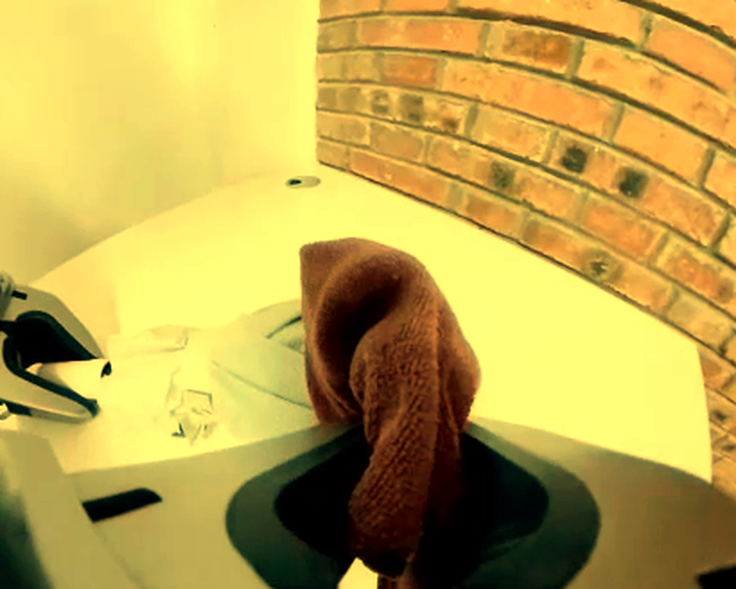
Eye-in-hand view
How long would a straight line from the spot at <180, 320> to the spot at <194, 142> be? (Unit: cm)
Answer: 35.8 cm
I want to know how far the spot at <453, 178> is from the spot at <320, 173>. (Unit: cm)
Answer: 29.4 cm
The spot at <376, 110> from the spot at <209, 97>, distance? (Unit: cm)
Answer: 30.0 cm
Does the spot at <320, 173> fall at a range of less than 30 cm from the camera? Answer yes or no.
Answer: no
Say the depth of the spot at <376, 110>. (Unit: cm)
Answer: 42.7 cm
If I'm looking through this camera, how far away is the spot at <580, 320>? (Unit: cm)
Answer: 26.7 cm
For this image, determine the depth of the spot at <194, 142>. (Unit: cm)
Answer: 42.5 cm
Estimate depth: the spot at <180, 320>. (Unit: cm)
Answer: 26.5 cm
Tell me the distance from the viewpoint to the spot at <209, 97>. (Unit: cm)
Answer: 39.6 cm
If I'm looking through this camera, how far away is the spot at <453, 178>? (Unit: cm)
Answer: 39.4 cm
